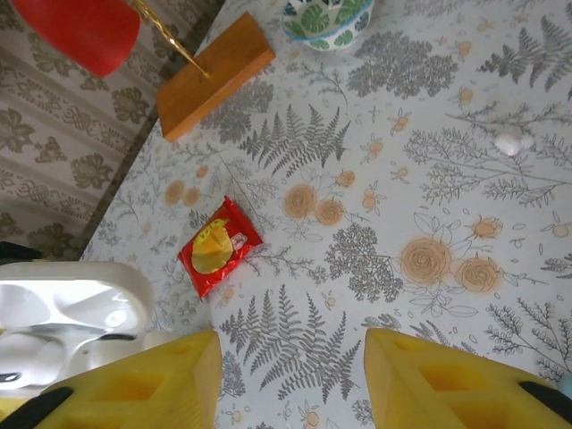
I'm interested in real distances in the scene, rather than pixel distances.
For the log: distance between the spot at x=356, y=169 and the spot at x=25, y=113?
20.4 inches.
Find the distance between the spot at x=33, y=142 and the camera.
21.7 inches.
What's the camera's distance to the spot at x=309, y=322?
13.0 inches.
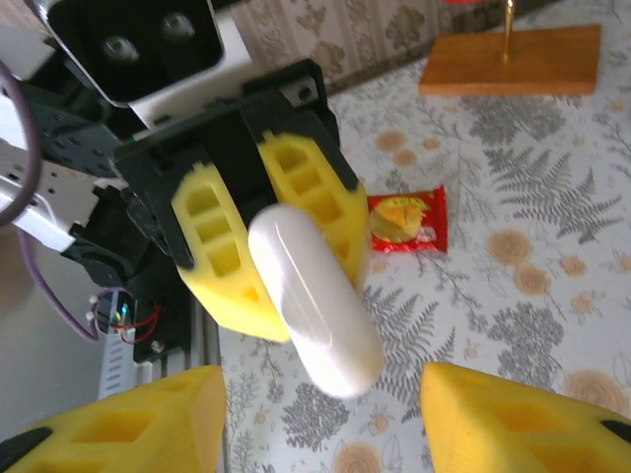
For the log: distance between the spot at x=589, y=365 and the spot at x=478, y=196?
7.7 inches.
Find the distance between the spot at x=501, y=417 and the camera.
2.8 inches.
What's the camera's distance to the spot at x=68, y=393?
17.6 inches.
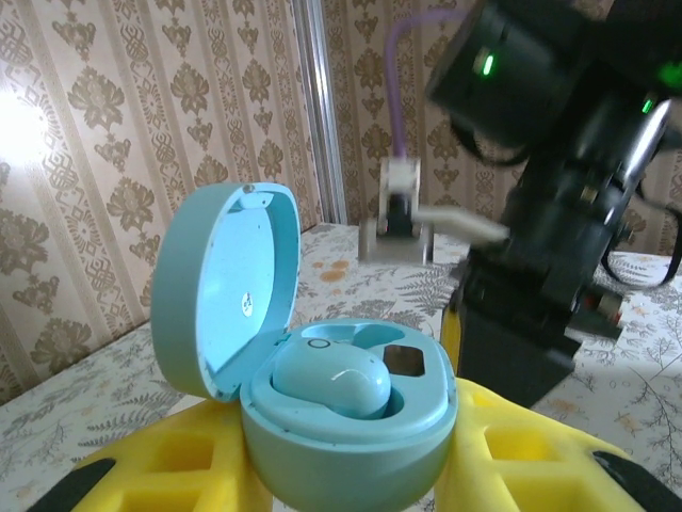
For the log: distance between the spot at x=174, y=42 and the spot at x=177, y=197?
8.6 inches.
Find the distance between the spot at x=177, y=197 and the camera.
24.4 inches.
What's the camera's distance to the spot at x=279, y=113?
30.6 inches.
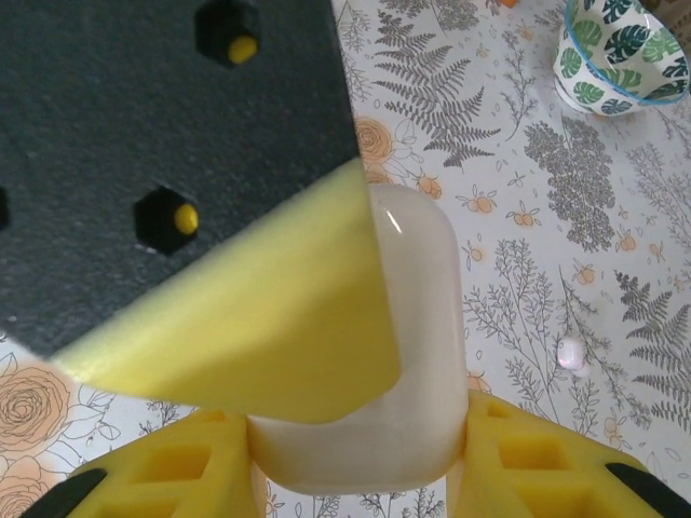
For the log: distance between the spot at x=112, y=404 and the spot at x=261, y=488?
7.0 inches.
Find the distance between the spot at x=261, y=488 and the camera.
2.6 inches.
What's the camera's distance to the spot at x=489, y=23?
15.5 inches.
